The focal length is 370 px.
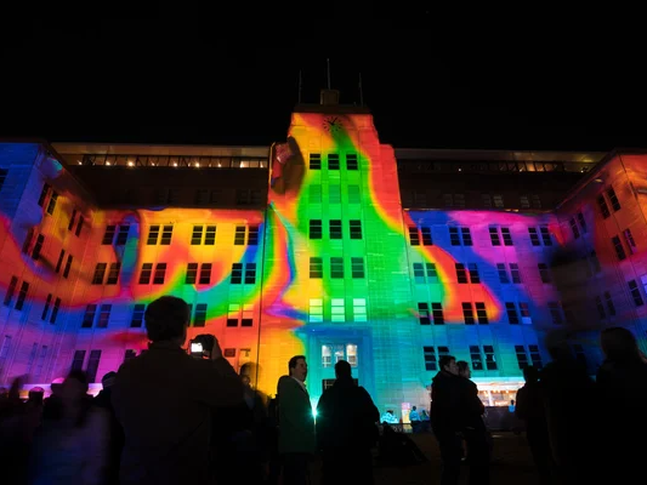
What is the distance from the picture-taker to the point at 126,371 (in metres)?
2.99

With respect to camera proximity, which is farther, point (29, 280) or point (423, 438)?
point (29, 280)

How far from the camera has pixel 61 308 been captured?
29.0 meters

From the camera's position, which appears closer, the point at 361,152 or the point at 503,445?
the point at 503,445

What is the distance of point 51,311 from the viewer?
91.7 feet

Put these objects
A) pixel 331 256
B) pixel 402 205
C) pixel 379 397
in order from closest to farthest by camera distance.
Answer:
pixel 379 397
pixel 331 256
pixel 402 205

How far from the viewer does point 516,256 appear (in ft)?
108

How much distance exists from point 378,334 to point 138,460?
2541 centimetres

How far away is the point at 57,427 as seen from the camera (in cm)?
374

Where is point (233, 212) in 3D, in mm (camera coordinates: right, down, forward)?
(-8026, -2673, 33249)

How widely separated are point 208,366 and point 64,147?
4905 cm

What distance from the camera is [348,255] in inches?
1181

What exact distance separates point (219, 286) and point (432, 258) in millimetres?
18397

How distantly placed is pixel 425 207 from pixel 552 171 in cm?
1844

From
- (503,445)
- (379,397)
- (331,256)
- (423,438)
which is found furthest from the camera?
(331,256)

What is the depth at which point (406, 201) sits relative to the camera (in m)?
37.0

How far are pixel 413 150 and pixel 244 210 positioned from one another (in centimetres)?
2168

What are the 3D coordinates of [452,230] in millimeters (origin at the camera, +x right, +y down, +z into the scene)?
(11896, -1077, 34011)

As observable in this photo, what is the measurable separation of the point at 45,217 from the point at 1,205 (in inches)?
110

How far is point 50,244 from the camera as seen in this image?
92.4 feet

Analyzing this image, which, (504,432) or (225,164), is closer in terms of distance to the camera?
(504,432)

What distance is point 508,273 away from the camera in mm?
32073

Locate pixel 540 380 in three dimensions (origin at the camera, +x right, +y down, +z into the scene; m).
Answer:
(3.93, 2.49, 6.64)
